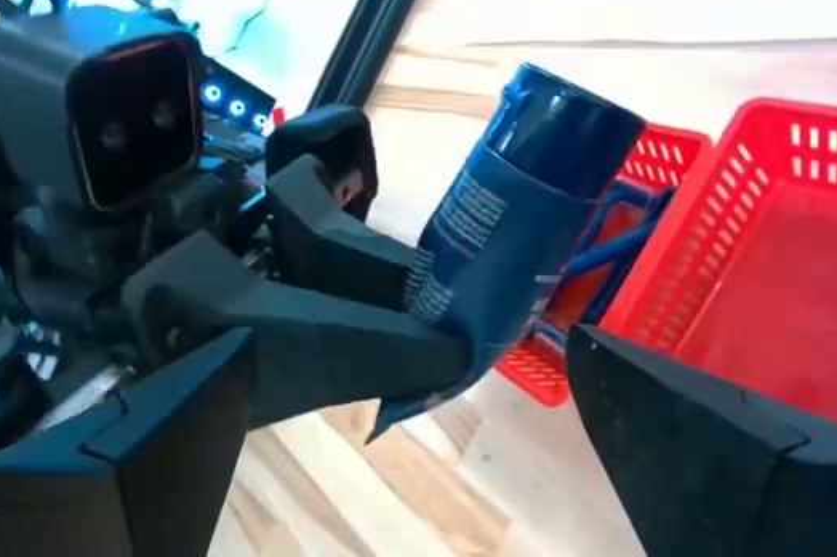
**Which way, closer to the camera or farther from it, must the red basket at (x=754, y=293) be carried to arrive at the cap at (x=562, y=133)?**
closer

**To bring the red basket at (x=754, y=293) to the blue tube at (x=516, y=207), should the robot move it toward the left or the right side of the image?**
left

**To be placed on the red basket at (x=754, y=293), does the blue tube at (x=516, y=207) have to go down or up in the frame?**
down

